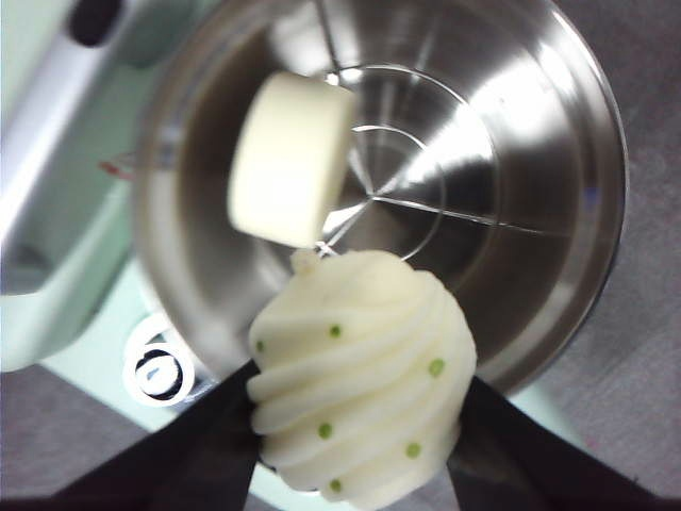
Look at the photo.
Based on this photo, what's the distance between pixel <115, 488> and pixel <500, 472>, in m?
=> 0.059 m
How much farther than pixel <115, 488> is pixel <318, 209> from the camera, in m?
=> 0.097 m
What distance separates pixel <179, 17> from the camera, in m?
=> 0.186 m
